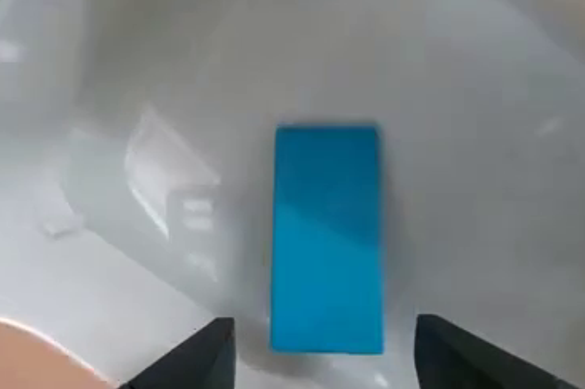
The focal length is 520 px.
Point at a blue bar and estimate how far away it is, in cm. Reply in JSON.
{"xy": [329, 236], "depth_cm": 13.7}
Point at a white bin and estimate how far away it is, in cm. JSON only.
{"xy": [560, 152], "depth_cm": 14.6}
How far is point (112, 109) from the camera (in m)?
0.155
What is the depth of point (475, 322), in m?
0.158
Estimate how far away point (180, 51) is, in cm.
15.0
